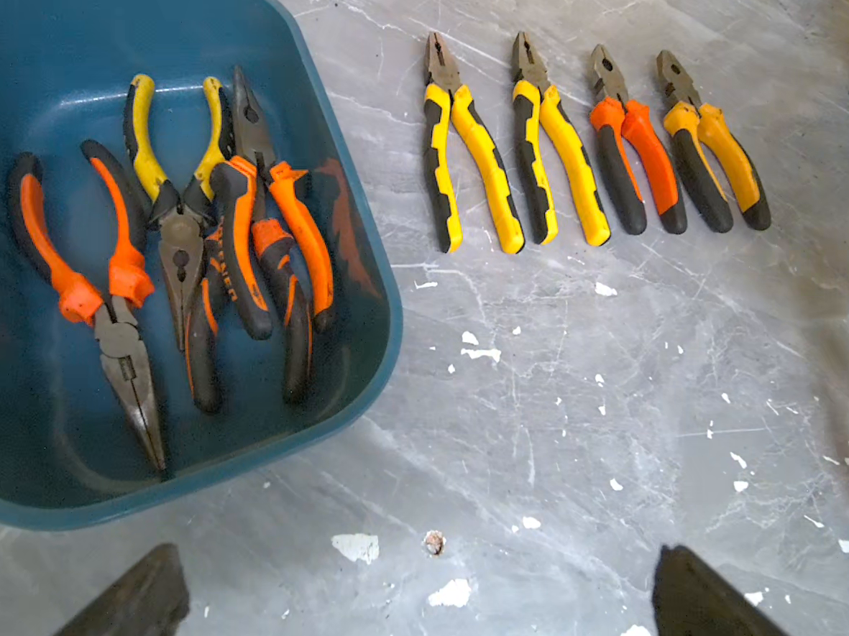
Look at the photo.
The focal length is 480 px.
Relative to where the gripper currently aims, the yellow-handled pliers at (694, 123) lies 0.217 meters to the right and 0.033 meters up.
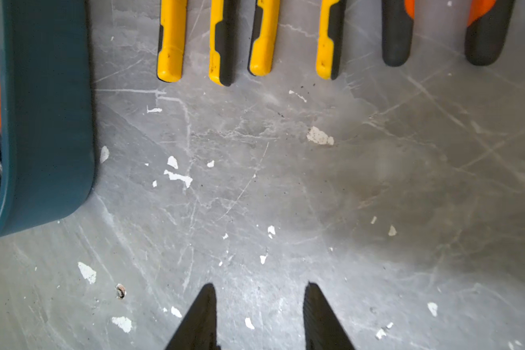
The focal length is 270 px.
Relative to where the gripper currently aims, the dark teal storage box at (52, 12) lies 0.138 meters to the left and 0.081 meters up.
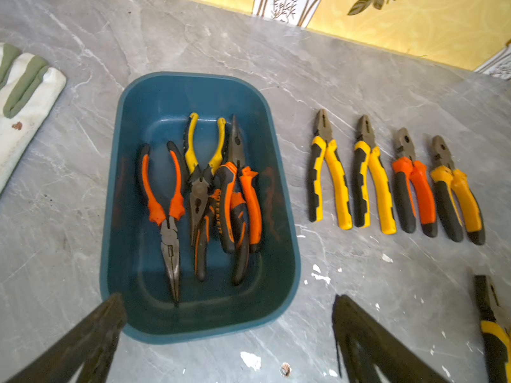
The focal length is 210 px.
Relative to where the gripper currently aims, the dark teal storage box at (218, 307) lies 0.007 meters to the left and 0.117 meters down.
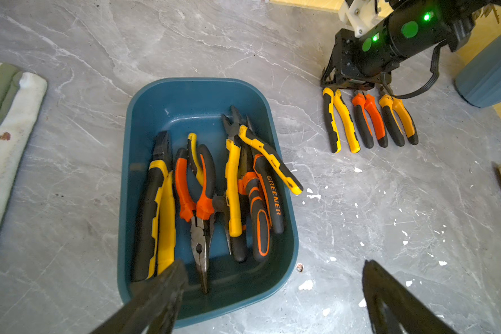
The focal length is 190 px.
Relative to where the gripper currently aims, the dark teal storage box at (183, 106) lies 0.123 meters to the left and 0.036 meters up.
